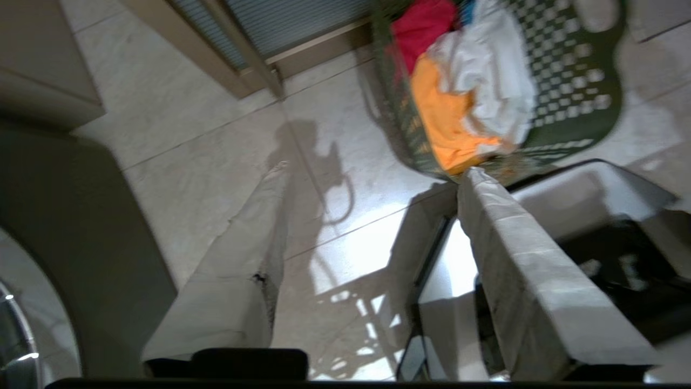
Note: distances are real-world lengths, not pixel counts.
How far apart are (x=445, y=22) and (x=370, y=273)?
0.541 meters

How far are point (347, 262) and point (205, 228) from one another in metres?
0.351

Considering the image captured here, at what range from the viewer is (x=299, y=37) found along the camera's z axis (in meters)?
0.674

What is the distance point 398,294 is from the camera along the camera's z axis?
0.822 metres

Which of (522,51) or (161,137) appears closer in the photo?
(522,51)

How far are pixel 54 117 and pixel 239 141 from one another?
41.7 cm

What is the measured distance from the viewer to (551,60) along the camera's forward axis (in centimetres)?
54.3

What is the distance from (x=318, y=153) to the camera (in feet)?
2.646

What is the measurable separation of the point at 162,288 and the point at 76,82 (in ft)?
1.717

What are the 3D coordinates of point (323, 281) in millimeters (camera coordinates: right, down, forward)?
(-51, 191, 821)

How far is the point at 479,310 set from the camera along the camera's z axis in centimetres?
54.5

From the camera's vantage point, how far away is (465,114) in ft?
2.234

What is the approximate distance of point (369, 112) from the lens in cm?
80.2

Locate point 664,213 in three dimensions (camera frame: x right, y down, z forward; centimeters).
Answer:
(49.2, 2.2, 53.9)

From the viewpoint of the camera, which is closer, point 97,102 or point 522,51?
point 522,51

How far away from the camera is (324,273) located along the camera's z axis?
81.9 centimetres

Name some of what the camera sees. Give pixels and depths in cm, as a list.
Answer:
- basket (567,96): 55.2 cm
